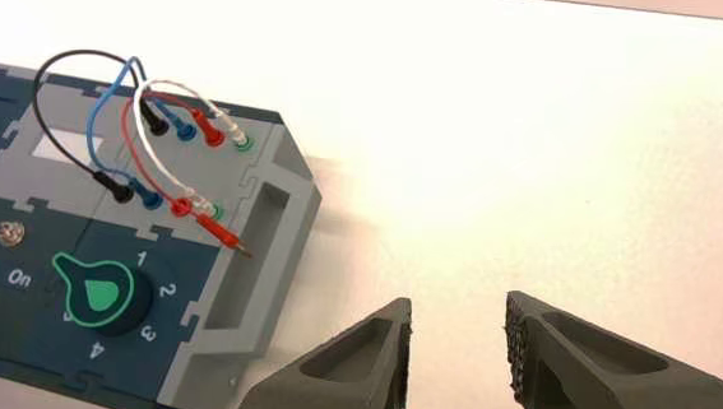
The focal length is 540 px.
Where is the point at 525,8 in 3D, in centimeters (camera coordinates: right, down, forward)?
(16.4, -19.5, 52.5)

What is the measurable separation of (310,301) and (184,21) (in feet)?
1.12

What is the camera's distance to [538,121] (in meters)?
0.47

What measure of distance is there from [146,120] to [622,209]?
0.38 m

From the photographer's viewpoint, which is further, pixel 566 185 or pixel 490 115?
pixel 490 115

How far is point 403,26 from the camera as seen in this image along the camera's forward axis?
1.771 ft

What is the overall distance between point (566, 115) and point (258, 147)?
0.867 ft

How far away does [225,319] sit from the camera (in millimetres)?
360

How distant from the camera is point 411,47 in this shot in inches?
20.72

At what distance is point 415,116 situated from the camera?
49.1 cm

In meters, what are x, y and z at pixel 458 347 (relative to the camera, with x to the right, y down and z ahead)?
(0.073, 0.106, 0.393)

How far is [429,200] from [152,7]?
0.38m

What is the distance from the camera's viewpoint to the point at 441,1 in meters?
0.55

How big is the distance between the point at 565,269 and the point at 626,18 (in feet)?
0.88

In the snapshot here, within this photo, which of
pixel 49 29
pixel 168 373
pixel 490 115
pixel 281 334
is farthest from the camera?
pixel 49 29

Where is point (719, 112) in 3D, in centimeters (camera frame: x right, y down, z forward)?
(31.2, -8.1, 43.7)

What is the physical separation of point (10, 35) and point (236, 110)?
361 millimetres

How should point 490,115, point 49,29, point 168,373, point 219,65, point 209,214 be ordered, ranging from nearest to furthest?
1. point 168,373
2. point 209,214
3. point 490,115
4. point 219,65
5. point 49,29

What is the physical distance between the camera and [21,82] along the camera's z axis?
0.47 m

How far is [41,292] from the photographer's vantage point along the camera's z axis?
0.38 meters

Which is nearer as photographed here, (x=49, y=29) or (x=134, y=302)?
(x=134, y=302)

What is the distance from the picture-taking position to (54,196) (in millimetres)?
411

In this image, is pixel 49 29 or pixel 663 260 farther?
pixel 49 29
